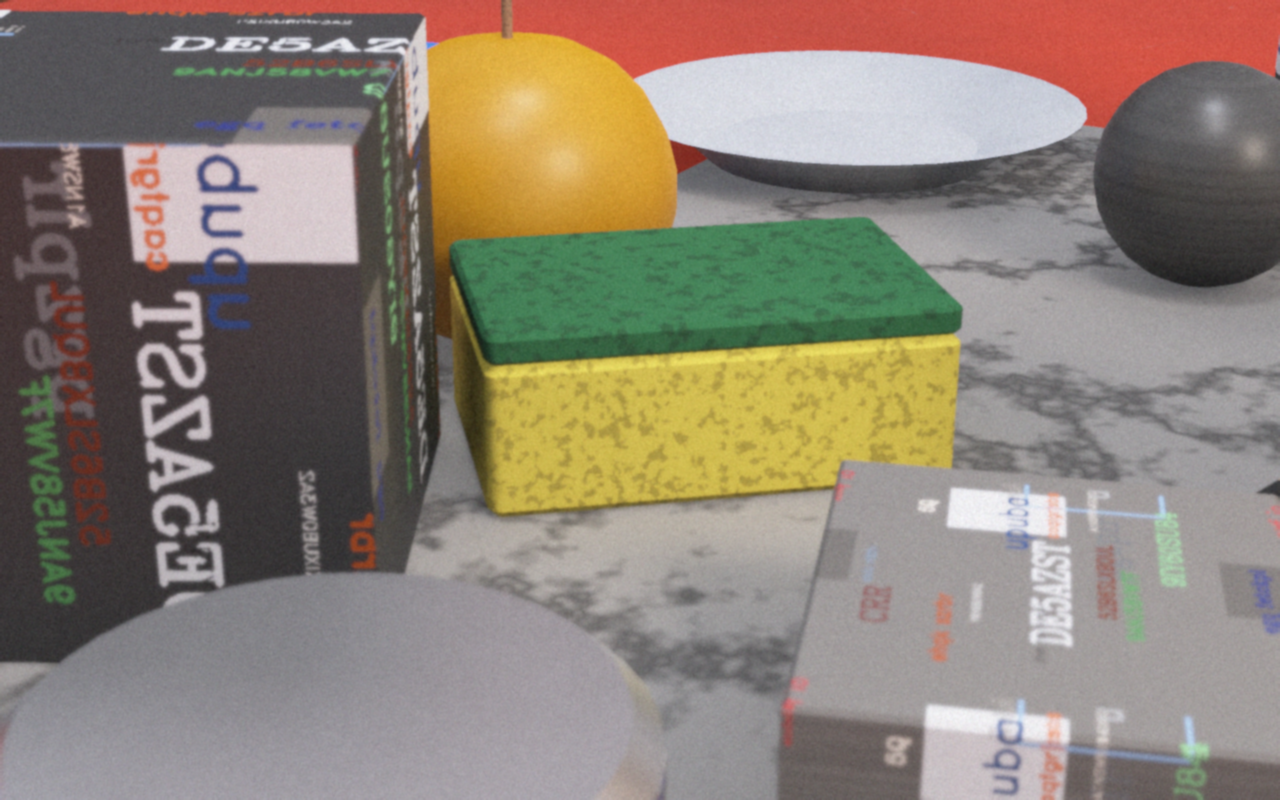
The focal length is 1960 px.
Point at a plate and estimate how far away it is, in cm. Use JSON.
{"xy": [856, 117], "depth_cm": 64.7}
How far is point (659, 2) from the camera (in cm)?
85.0
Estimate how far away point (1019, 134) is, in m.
0.602
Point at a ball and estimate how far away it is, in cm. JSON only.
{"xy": [1195, 174], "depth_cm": 47.0}
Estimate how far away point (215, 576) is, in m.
0.317
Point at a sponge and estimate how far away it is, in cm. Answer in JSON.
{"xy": [696, 362], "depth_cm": 37.0}
